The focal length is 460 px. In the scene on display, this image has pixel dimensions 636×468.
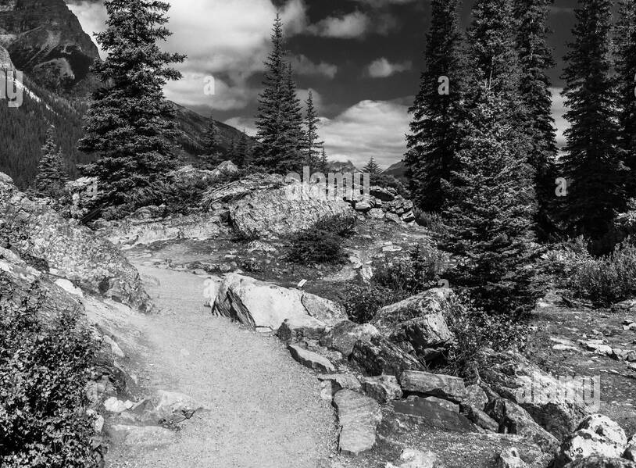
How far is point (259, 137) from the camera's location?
42.1m

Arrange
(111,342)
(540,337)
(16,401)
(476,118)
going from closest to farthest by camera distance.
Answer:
(16,401) < (111,342) < (540,337) < (476,118)

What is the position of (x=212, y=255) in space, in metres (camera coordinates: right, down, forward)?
(-4.21, 0.86, 18.39)

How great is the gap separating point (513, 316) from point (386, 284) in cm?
401

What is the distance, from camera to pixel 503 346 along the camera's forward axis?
9.29 metres

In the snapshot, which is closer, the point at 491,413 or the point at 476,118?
the point at 491,413

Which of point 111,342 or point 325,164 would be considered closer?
point 111,342

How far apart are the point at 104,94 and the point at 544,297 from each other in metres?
23.0

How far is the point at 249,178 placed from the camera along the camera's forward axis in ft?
81.5

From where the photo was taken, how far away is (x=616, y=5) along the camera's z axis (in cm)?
3019

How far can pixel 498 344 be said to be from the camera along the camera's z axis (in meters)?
9.28

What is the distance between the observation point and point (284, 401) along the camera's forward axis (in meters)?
7.92

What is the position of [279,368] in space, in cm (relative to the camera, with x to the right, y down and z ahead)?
(-75, 267, 916)

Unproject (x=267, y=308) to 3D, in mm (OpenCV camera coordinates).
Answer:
(-1224, 1819, 11317)

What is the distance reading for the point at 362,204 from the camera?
78.3 feet

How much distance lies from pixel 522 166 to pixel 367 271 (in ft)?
37.2

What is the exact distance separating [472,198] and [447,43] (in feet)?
67.6

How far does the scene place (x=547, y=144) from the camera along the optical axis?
30376 mm

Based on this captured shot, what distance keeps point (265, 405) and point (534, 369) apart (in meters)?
4.92

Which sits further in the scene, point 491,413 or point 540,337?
point 540,337

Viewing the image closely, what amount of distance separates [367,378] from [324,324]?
8.42ft

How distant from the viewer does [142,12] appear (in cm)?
2401

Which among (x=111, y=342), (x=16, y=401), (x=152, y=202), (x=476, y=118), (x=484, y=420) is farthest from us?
(x=152, y=202)
